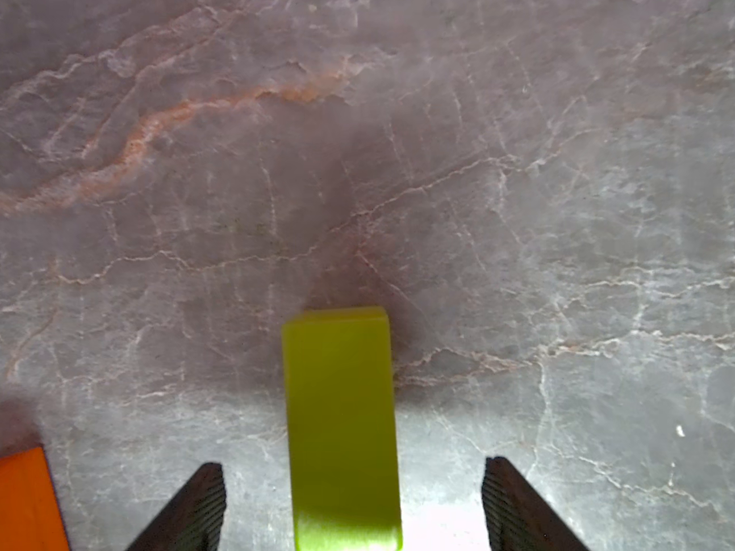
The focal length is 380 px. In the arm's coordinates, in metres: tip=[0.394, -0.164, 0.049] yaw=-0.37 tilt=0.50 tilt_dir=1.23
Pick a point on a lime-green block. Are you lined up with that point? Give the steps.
Lime-green block: at (341, 431)
Where the gripper would land: (355, 455)
Error right in the picture ≈ -0.003 m
Error up in the picture ≈ 0.006 m
Picture right, in the arm's axes = (cos(yaw), sin(yaw)) = (cos(-0.37), sin(-0.37)) = (0.932, -0.362)
Picture up, in the arm's axes = (-sin(yaw), cos(yaw)) = (0.362, 0.932)
Move = error right × picture right + error up × picture up = -0.003 × (0.932, -0.362) + 0.006 × (0.362, 0.932) = (-0.001, 0.007) m
New position = tip + move = (0.394, -0.164) + (-0.001, 0.007) = (0.393, -0.157) m
Length of the move = √((-0.001)² + 0.007²) = 0.007 m
Lined up (within 0.02 m)? 0.007 < 0.02, so yes
